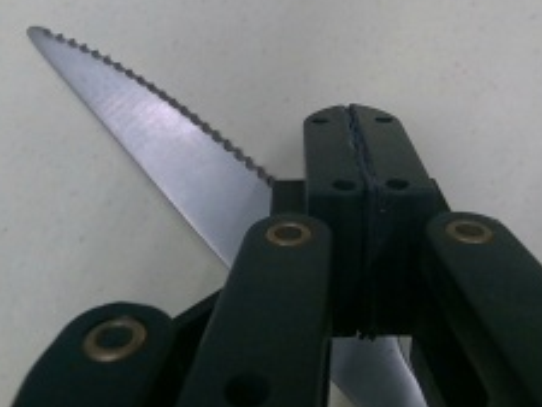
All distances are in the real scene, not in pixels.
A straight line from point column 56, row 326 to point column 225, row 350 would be 79 mm long.
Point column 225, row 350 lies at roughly 58 mm from the camera.
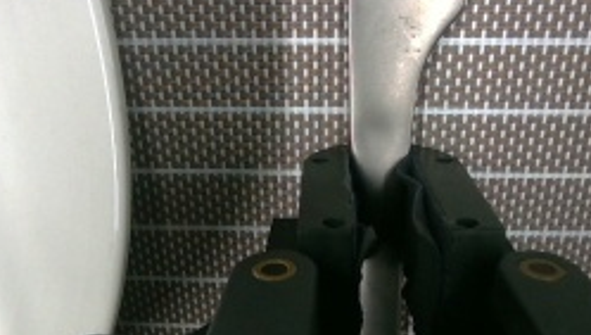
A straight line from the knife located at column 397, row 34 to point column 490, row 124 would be 29 mm long.
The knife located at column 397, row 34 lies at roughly 90 mm from the camera.
